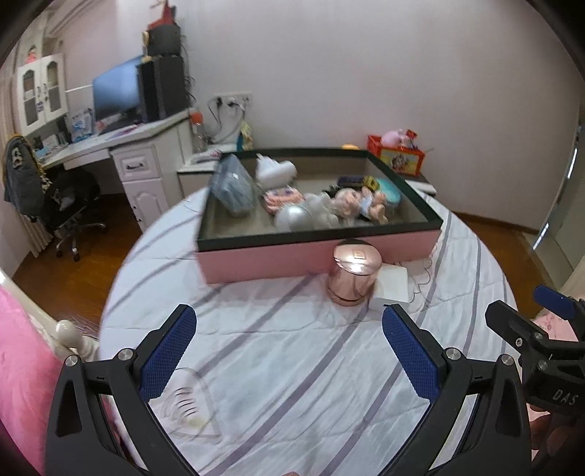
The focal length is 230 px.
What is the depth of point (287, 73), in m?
1.061
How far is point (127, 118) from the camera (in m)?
1.105
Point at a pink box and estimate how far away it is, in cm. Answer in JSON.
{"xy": [246, 248], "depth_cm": 20.6}
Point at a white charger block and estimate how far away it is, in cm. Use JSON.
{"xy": [391, 286], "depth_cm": 20.6}
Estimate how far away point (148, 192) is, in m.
1.027
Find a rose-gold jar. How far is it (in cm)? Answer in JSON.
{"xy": [358, 261], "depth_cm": 19.4}
